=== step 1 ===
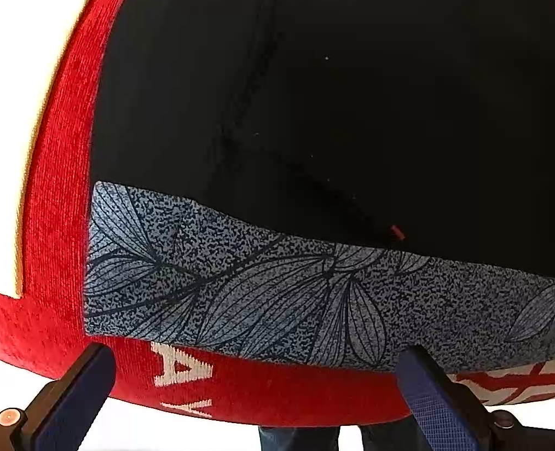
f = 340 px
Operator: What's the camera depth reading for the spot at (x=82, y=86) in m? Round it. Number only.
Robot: 0.17
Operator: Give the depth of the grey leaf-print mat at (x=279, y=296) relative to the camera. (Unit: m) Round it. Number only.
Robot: 0.16
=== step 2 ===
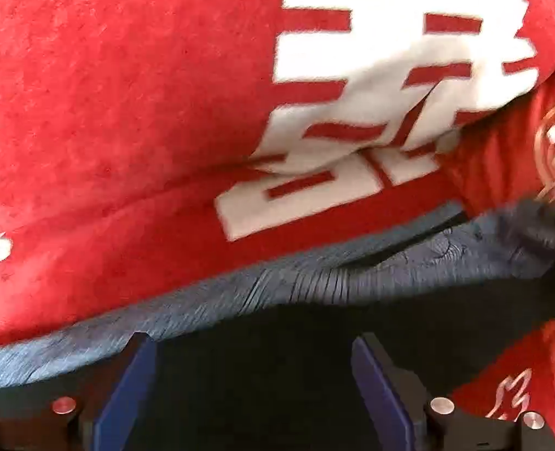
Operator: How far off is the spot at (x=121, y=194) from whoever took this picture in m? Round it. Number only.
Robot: 0.22
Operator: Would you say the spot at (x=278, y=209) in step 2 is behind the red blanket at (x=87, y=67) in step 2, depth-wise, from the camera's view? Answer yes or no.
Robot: Yes.
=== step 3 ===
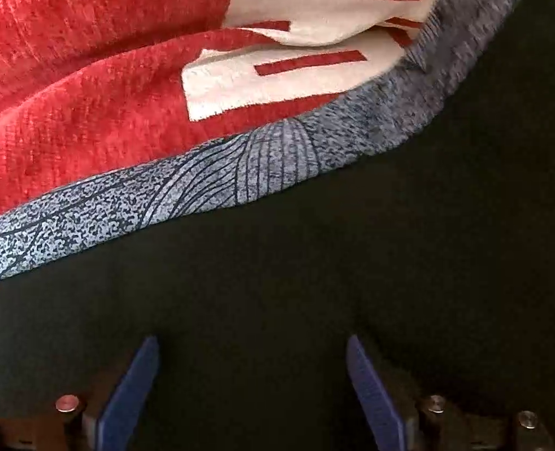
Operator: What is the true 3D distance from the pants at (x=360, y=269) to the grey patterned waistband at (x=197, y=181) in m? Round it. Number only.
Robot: 0.07
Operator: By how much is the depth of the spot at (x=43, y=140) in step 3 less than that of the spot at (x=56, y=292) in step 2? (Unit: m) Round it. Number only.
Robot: 0.08
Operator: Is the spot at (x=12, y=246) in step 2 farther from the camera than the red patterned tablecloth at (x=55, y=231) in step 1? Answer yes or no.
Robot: Yes.
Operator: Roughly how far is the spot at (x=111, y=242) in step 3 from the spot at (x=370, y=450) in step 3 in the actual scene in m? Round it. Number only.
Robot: 0.12
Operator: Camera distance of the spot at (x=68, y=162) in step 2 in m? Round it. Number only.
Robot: 0.18
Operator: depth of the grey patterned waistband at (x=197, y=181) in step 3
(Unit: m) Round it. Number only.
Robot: 0.13
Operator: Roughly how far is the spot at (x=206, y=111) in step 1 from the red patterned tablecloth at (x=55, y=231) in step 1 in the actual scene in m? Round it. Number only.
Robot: 0.11
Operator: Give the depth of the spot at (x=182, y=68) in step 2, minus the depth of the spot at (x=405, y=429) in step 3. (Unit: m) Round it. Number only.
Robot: 0.10
